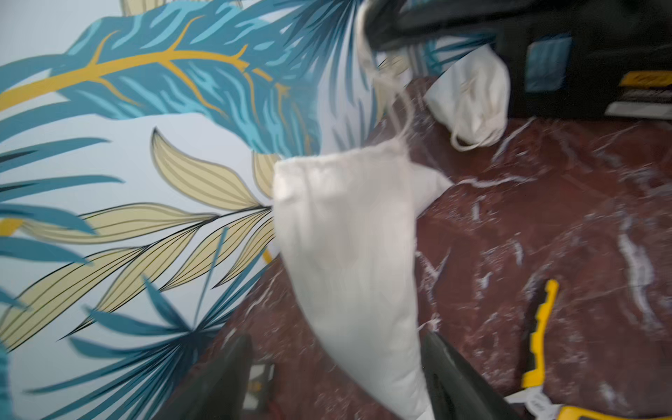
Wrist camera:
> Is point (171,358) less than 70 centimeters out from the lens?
yes
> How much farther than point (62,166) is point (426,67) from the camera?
It's 40.6 centimeters farther away.
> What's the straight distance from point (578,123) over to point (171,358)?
Around 87.5 centimeters.
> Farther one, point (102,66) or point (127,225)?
It's point (127,225).
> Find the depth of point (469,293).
Around 34.3 centimeters.
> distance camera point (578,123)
40.2 centimeters, roughly.
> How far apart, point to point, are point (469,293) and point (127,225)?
It's about 54.8 centimeters.
